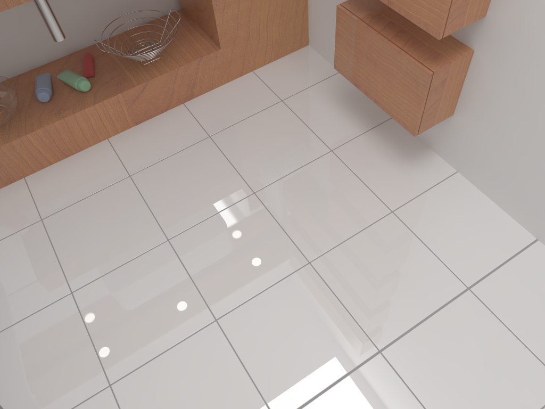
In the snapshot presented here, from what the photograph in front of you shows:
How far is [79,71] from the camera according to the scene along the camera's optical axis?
1833mm

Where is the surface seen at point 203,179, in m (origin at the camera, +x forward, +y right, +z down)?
(1.69, -0.25, -0.09)

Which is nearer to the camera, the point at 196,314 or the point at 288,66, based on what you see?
the point at 196,314

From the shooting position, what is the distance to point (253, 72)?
2.02 metres

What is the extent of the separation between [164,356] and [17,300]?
1.71 ft

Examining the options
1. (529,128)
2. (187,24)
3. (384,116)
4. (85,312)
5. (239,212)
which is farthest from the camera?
(187,24)

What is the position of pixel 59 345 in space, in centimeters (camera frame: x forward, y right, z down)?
(137, -62, 41)

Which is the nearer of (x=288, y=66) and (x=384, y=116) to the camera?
(x=384, y=116)

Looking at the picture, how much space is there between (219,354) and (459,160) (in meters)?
1.01

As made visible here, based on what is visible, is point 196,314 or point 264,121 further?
point 264,121

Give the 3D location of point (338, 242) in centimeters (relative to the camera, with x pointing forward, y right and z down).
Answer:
(150, 21, 12)

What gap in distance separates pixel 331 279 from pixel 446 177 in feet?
1.85

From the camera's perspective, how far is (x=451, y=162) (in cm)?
164

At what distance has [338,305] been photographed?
1.38 m

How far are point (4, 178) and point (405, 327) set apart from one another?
147 cm

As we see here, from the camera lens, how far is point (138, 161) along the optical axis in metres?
1.77

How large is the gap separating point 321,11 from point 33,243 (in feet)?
4.51

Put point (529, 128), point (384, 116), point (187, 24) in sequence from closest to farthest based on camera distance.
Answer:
1. point (529, 128)
2. point (384, 116)
3. point (187, 24)

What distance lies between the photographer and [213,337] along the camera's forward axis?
135 cm

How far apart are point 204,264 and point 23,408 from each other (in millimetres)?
619

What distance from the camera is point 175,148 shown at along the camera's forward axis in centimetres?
179

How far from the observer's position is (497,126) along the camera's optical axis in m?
1.38

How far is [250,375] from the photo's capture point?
128cm
